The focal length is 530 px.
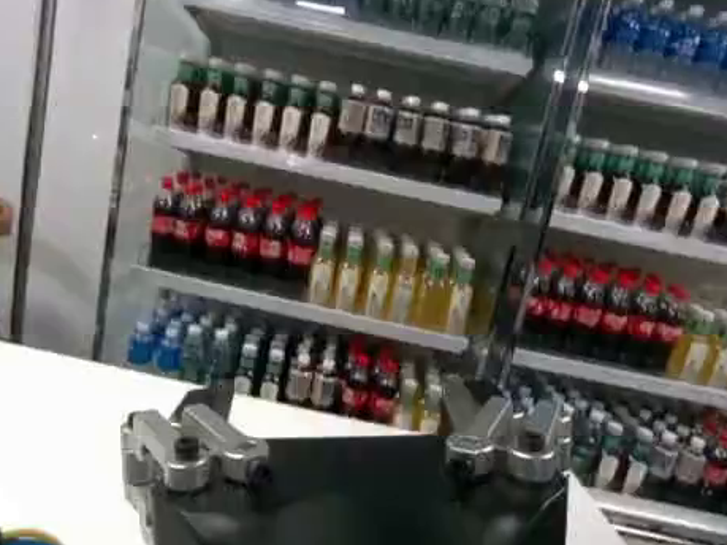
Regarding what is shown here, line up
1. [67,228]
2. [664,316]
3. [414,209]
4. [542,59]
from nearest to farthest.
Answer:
1. [542,59]
2. [664,316]
3. [414,209]
4. [67,228]

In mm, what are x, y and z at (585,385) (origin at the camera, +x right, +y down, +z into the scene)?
(653, 335, 1584)

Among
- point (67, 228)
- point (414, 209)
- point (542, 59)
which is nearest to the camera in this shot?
point (542, 59)

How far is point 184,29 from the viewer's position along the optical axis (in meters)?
1.461

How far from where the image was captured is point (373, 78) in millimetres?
1580

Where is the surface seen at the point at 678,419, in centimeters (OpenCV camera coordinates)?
(90.7, 42.3, 155.6)

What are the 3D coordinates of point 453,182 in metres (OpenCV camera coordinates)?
(0.228, -0.228, 1.362)

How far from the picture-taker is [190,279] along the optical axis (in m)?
1.306

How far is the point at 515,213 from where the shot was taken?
123.8 cm

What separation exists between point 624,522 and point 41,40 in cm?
234.9

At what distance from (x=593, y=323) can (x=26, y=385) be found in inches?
50.19

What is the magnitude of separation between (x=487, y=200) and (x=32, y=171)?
5.334 feet

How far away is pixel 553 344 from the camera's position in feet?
4.612

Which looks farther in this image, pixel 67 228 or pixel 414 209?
pixel 67 228

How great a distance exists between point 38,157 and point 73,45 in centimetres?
42.1

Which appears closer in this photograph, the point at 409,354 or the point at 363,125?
the point at 363,125

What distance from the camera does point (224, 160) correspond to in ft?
5.307

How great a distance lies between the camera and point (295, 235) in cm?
134.0

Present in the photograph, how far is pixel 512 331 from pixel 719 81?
0.803 meters

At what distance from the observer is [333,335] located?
1.578 meters

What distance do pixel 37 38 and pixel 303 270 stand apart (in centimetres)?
134.8

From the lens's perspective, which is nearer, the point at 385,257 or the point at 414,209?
the point at 385,257

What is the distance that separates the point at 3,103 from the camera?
1.824 meters
